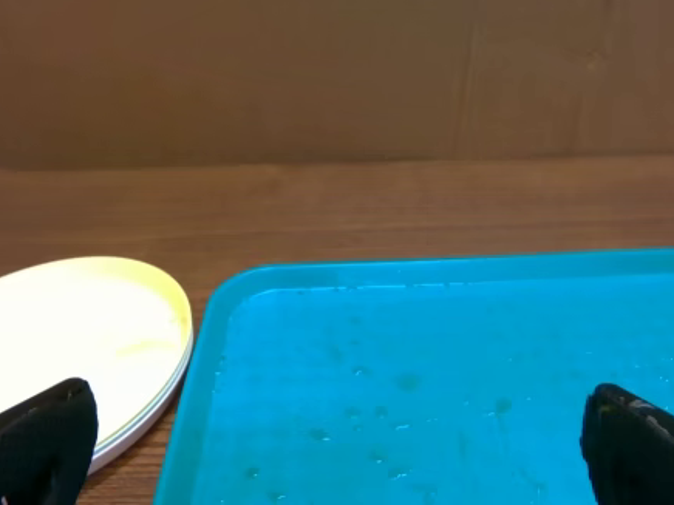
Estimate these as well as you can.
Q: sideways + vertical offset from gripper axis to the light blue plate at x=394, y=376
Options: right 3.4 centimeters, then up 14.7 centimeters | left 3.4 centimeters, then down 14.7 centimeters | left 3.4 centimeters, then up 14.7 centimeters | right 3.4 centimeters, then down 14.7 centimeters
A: right 3.4 centimeters, then down 14.7 centimeters
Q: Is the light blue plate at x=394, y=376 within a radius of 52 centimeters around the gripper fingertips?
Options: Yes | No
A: Yes
